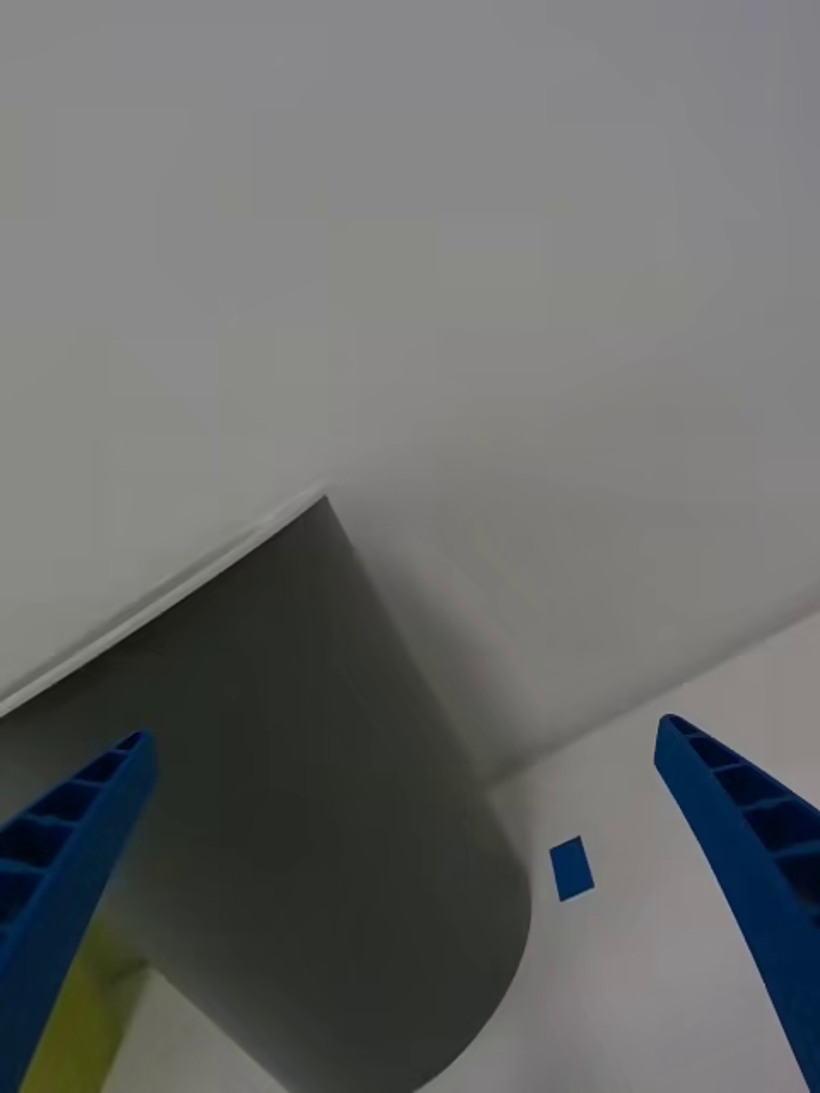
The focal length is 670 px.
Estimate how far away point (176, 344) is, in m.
0.40
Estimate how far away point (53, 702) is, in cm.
21.2
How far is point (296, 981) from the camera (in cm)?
26.0
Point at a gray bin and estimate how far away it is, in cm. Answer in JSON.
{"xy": [291, 803], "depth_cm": 24.5}
